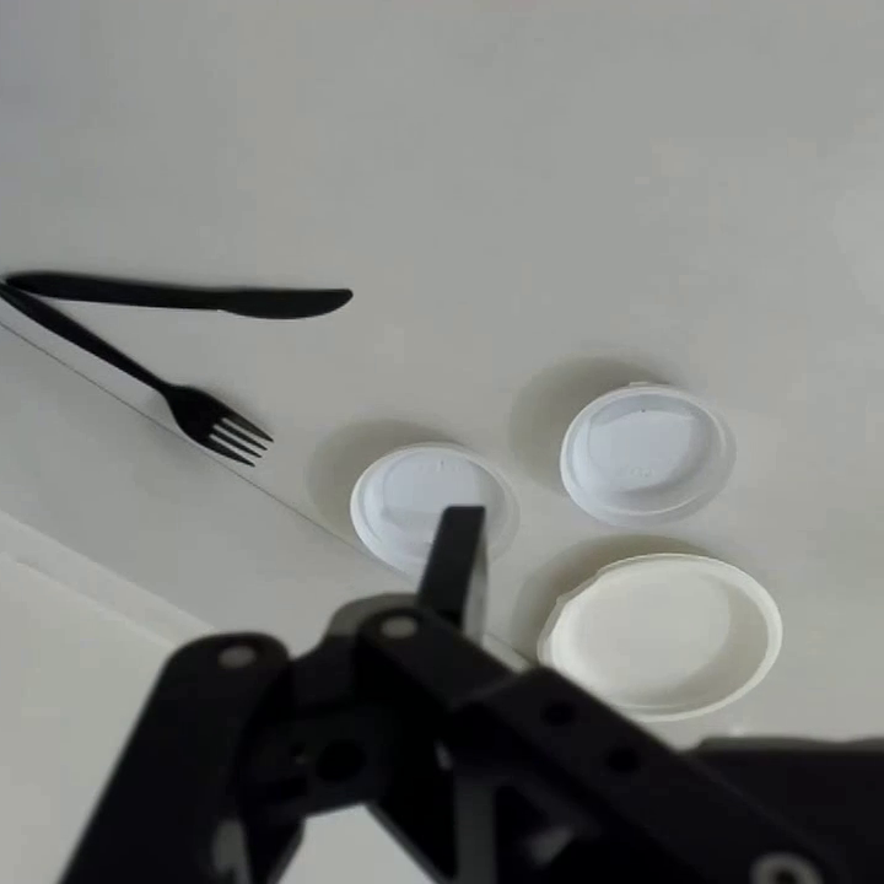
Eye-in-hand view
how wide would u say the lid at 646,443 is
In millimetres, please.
93
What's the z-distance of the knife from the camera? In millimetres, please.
430
